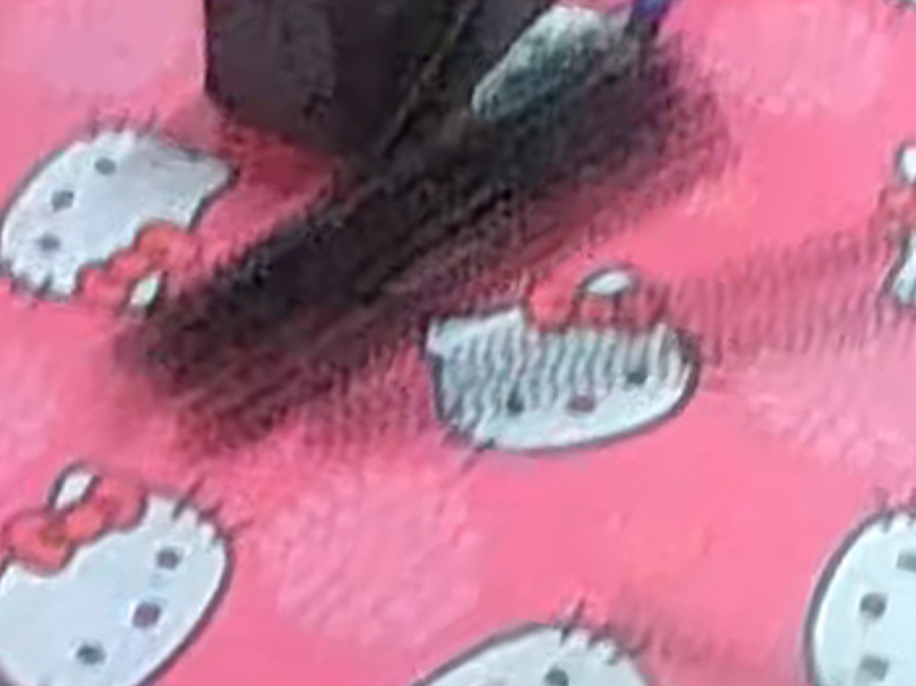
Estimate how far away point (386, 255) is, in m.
0.68
